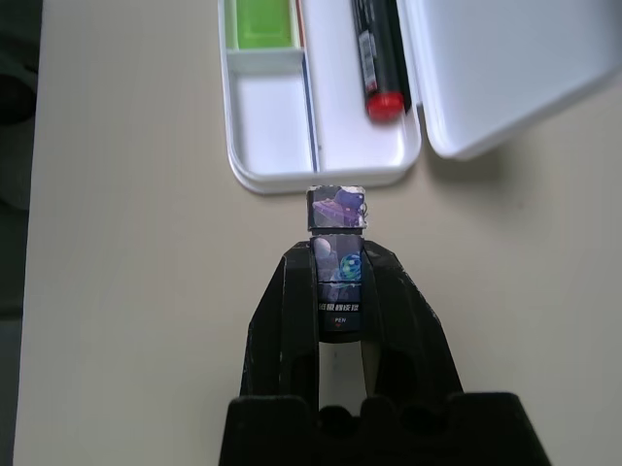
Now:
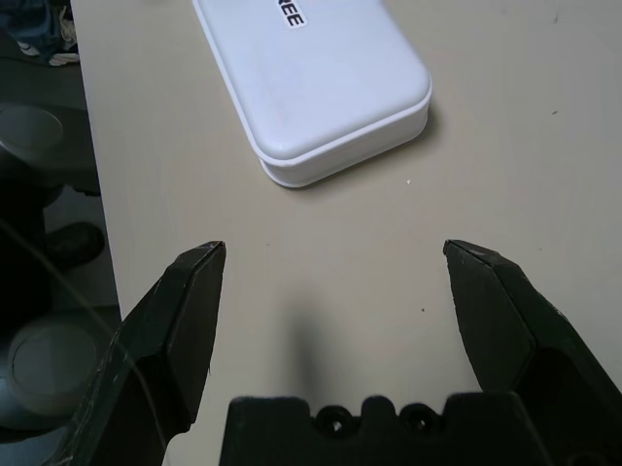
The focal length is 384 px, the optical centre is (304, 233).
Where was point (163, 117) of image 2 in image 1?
[136, 54]
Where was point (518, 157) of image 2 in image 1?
[472, 238]
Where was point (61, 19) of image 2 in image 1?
out of view
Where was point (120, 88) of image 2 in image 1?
out of view
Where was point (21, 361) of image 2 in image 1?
out of view
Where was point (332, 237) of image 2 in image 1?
[276, 257]
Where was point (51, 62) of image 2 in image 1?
out of view
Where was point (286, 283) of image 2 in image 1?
[216, 290]
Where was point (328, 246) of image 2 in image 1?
[270, 265]
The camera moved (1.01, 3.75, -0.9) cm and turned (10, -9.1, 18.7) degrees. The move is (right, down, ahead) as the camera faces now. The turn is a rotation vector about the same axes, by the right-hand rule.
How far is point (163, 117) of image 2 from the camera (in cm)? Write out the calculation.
Match in image 1: (136, 54)
Lens distortion: small
Without the rotation = (136, 54) rotated by (-10, 9.1, -18.7) degrees = (178, 183)
Shift in y = 183 - 117 = 66 px
Pixels from centre = 183 - 233 = -50 px
Depth = (focal length × move down - pixels from centre × move ahead) / shift = (384 × 3.75 - (-50) × (-0.9)) / 66 = (1440 - 45) / 66 = 1395 / 66 = 21.1 cm
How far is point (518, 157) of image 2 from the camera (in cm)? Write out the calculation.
Match in image 1: (472, 238)
Lens distortion: small
Without the rotation = (472, 238) rotated by (-10, 9.1, -18.7) degrees = (554, 238)
Shift in y = 238 - 157 = 81 px
Pixels from centre = 238 - 233 = 5 px
Depth = (focal length × move down - pixels from centre × move ahead) / shift = (384 × 3.75 - 5 × (-0.9)) / 81 = (1440 - (-4.5)) / 81 = 1444.5 / 81 = 17.8 cm
